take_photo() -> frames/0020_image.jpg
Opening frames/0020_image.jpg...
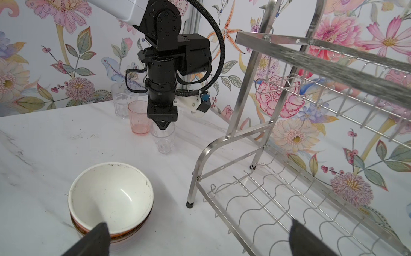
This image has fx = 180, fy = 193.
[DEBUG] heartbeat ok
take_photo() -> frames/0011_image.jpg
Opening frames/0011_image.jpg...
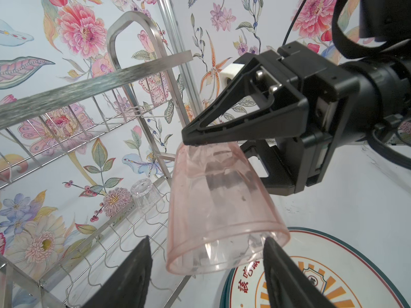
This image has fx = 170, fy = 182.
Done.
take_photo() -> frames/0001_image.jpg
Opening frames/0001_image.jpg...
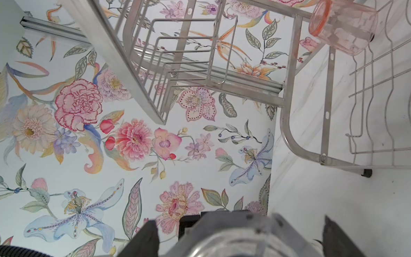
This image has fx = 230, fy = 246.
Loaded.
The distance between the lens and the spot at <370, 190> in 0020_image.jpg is 49.2 centimetres.
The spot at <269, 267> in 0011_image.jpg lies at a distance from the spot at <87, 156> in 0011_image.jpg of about 55.9 centimetres.
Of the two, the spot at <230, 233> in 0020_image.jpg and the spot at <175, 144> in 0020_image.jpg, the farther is the spot at <175, 144> in 0020_image.jpg.
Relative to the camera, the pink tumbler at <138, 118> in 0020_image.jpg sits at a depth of 50.6 centimetres.
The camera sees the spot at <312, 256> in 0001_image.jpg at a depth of 7.7 centimetres.
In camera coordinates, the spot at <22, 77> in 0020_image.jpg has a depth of 51.8 centimetres.
